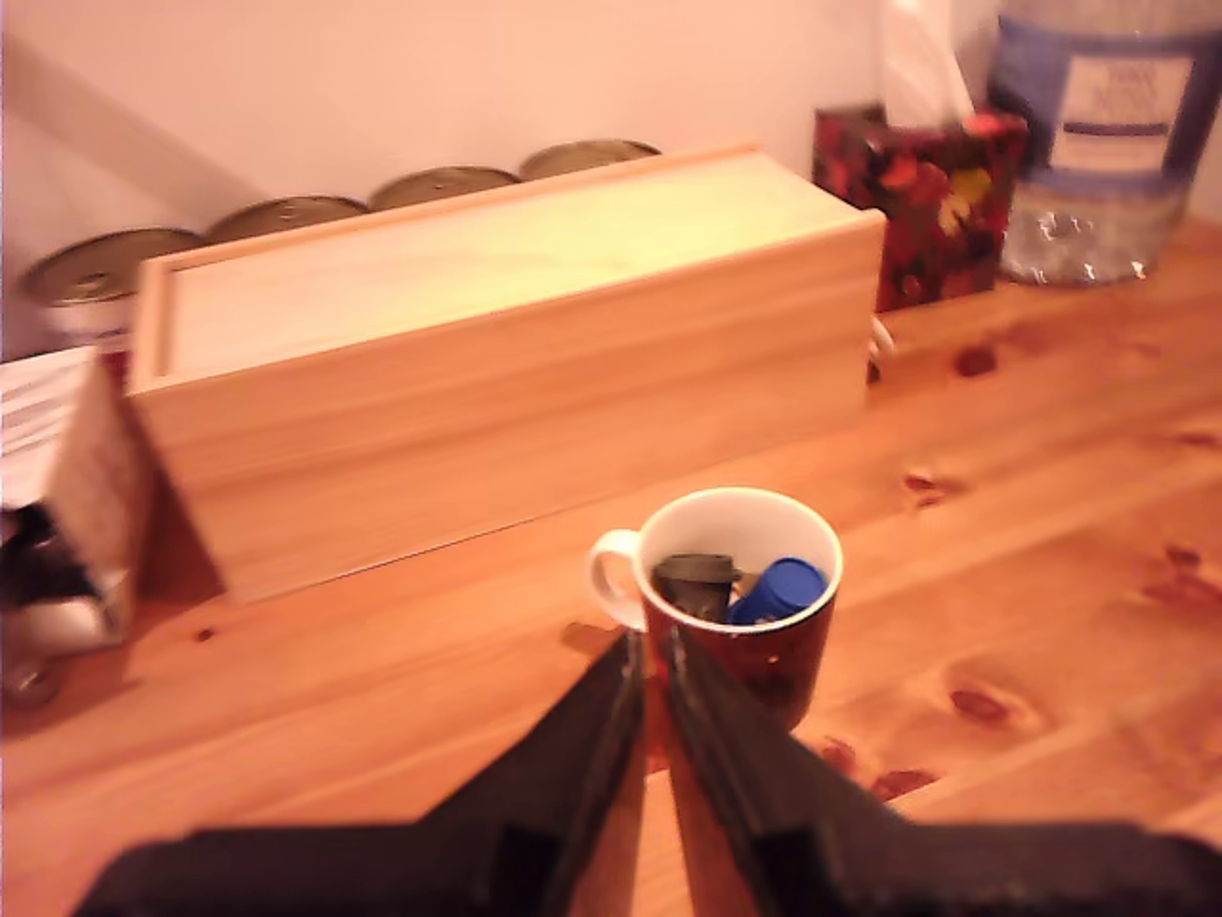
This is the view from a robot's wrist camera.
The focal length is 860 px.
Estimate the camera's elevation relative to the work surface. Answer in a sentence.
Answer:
The camera is at 316 mm.
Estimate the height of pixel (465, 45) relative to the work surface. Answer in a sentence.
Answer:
It's 198 mm up.
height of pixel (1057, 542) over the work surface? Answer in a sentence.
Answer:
Its height is 0 mm.
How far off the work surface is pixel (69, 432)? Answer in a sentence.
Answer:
It's 94 mm up.
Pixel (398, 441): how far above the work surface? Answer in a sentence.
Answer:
Its height is 75 mm.
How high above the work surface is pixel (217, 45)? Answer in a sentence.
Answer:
It's 218 mm up.
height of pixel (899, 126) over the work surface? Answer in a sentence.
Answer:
It's 125 mm up.
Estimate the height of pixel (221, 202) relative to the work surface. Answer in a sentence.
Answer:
It's 124 mm up.
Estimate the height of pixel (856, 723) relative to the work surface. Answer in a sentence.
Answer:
It's 0 mm up.
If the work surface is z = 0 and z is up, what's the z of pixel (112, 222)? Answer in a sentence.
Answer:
Its height is 124 mm.
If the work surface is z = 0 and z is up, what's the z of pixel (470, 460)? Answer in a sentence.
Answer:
Its height is 52 mm.
